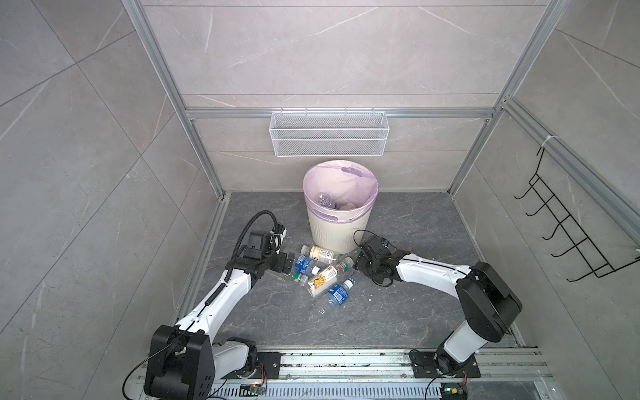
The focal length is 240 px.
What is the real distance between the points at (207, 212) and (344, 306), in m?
0.796
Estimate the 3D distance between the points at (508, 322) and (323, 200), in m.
0.668
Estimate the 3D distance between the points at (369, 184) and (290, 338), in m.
0.592
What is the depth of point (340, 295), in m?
0.834
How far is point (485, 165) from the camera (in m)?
1.038
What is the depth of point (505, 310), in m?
0.468
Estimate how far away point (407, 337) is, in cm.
80.8
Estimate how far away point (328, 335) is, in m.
0.811
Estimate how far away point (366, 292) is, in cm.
90.4
